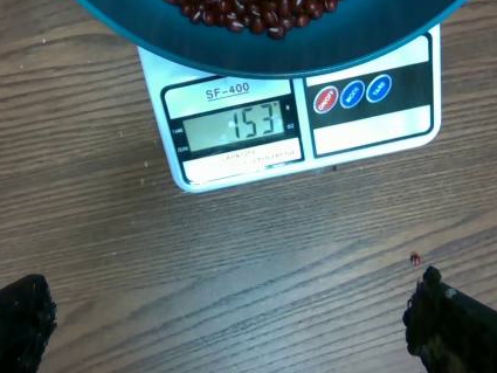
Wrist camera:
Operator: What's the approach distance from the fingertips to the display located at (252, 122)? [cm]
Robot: Around 12.3 cm forward.
